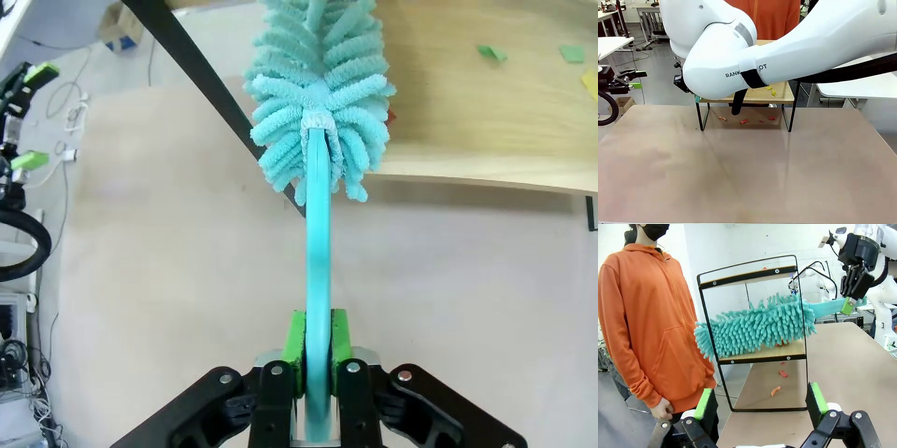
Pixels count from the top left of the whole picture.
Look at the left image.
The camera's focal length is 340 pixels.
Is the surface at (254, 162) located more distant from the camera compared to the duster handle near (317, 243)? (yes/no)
Yes.
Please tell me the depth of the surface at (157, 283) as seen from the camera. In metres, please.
0.423 m.
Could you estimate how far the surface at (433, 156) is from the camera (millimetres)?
227 mm.
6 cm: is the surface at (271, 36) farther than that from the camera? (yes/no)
Yes.
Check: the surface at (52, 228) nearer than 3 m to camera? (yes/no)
Yes.
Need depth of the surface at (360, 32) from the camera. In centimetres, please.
12.2 cm.
